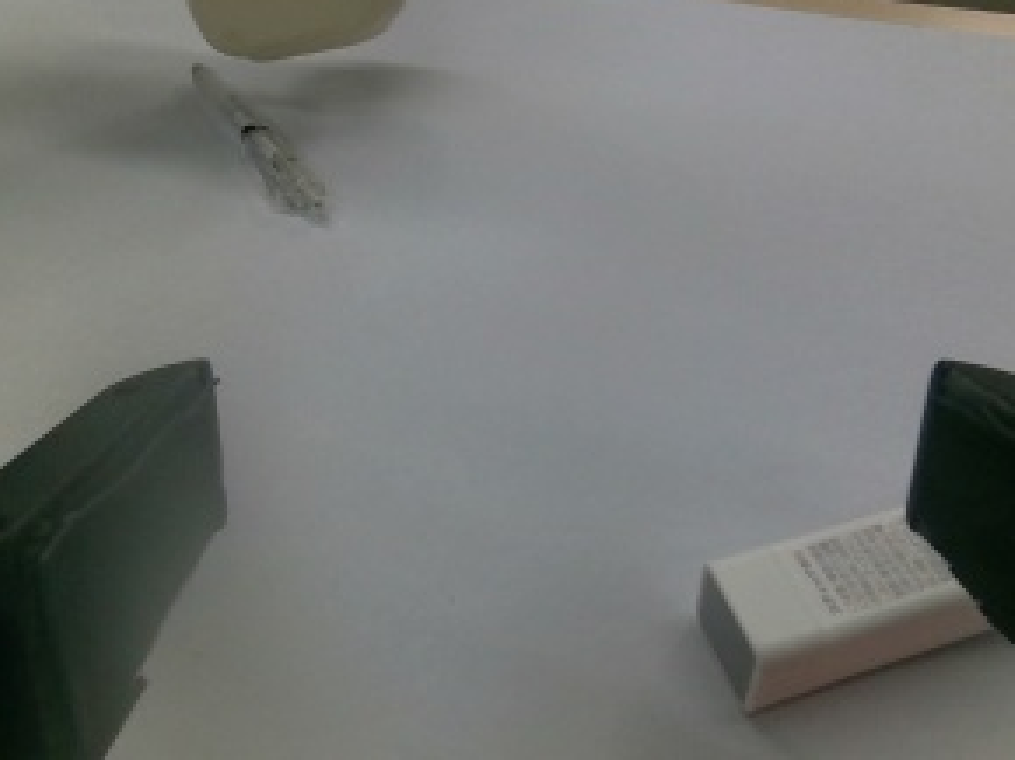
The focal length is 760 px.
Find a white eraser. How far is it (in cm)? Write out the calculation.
Location: (824, 607)
Endpoints: (812, 532), (860, 671)
Span in the image = √((860 − 812)² + (671 − 532)²) = 147 px
True span ≈ 2.3 cm
Depth = focal length × true span / span in the image = 760 × 2.3 / 147 = 11.9 cm
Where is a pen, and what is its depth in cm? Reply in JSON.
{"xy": [292, 187], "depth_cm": 27.0}
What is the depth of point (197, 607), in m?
0.149
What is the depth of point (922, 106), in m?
0.298
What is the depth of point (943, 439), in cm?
8.4
